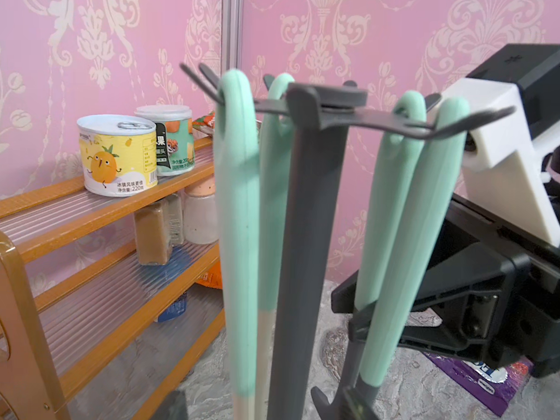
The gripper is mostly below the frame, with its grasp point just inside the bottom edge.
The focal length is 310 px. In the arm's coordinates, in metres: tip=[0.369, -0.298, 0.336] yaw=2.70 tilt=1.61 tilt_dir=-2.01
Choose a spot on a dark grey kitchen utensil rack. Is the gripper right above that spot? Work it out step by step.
Dark grey kitchen utensil rack: at (304, 251)
Going straight down, the gripper lands: below the image
Gap right in the image ≈ 0.013 m
Gap up in the image ≈ 0.035 m
Image right, in the arm's axes = (cos(yaw), sin(yaw)) = (cos(2.70), sin(2.70)) = (-0.904, 0.427)
Image up, in the arm's axes = (-sin(yaw), cos(yaw)) = (-0.427, -0.904)
Move = gap right × image right + gap up × image up = 0.013 × (-0.904, 0.427) + 0.035 × (-0.427, -0.904) = (-0.027, -0.026) m
Goal = tip + move = (0.369, -0.298) + (-0.027, -0.026) = (0.342, -0.324) m
Length of the move = √((-0.027)² + (-0.026)²) = 0.037 m
Lined up (within 0.02 m)? 0.037 ≥ 0.02, so no
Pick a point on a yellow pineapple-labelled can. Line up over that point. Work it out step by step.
Yellow pineapple-labelled can: at (115, 157)
Going straight down, the gripper lands: below the image
Gap right in the image ≈ -0.145 m
Gap up in the image ≈ 0.239 m
Image right, in the arm's axes = (cos(yaw), sin(yaw)) = (cos(2.70), sin(2.70)) = (-0.904, 0.427)
Image up, in the arm's axes = (-sin(yaw), cos(yaw)) = (-0.427, -0.904)
Move = gap right × image right + gap up × image up = -0.145 × (-0.904, 0.427) + 0.239 × (-0.427, -0.904) = (0.029, -0.278) m
Goal = tip + move = (0.369, -0.298) + (0.029, -0.278) = (0.398, -0.576) m
Length of the move = √(0.029² + (-0.278)²) = 0.280 m
Lined up to begin with (within 0.02 m)? 0.280 ≥ 0.02, so no
